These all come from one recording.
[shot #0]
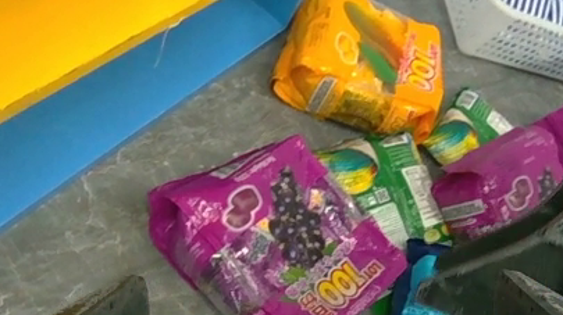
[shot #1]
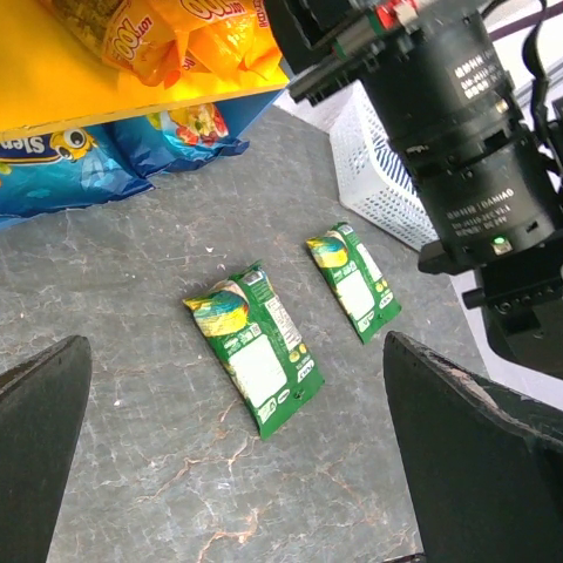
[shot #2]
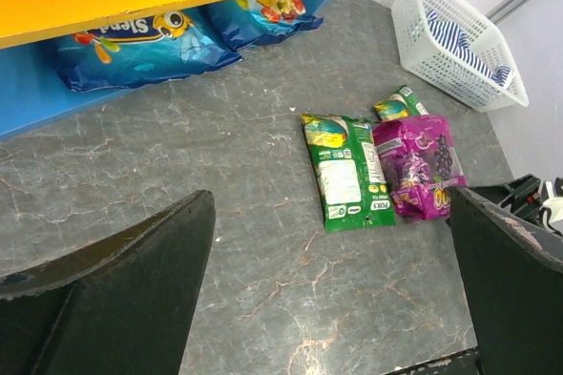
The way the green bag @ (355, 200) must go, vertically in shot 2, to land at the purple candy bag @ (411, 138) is up.
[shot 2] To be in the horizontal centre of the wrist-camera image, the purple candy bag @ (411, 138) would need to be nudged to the left.
